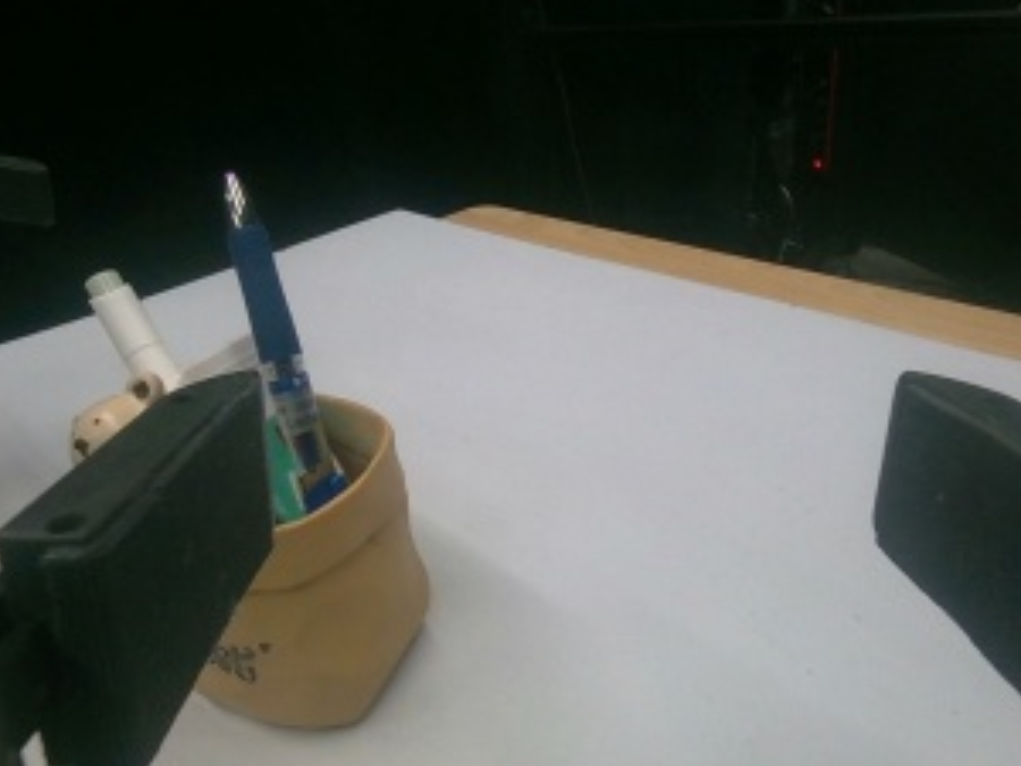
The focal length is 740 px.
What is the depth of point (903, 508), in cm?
9.2
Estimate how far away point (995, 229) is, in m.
1.631
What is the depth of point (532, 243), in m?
0.633
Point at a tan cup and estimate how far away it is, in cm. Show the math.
Location: (331, 611)
Edges: (279, 722), (397, 454)
Apparent size = √((397 − 279)² + (722 − 454)²) = 293 px
True size ≈ 8.4 cm
Depth = focal length × true size ÷ apparent size = 740 × 8.4 ÷ 293 = 21.2 cm
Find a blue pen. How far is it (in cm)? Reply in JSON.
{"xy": [250, 250], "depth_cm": 20.7}
